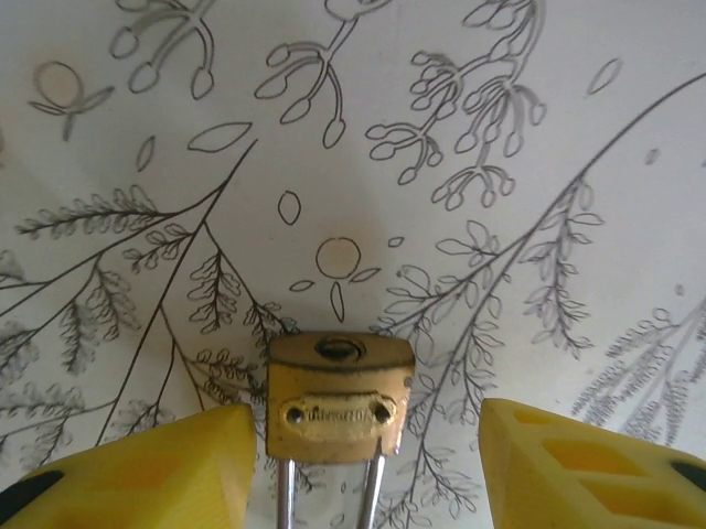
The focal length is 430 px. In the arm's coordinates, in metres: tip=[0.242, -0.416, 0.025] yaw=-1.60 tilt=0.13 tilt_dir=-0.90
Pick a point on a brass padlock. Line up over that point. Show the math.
Brass padlock: at (340, 398)
Going straight down, the gripper lands at: (365, 422)
Gap right in the picture ≈ -0.005 m
Gap up in the picture ≈ 0.011 m
Picture right, in the arm's axes = (cos(yaw), sin(yaw)) = (cos(-1.60), sin(-1.60)) = (-0.029, -1.000)
Picture up, in the arm's axes = (-sin(yaw), cos(yaw)) = (1.000, -0.029)
Move = gap right * picture right + gap up * picture up = -0.005 * (-0.029, -1.000) + 0.011 * (1.000, -0.029) = (0.011, 0.005) m
Target = tip + move = (0.242, -0.416) + (0.011, 0.005) = (0.253, -0.411) m
Distance to move = sqrt(0.011^2 + 0.005^2) = 0.012 m
Lined up before the move (within 0.02 m)? 0.012 < 0.02, so yes
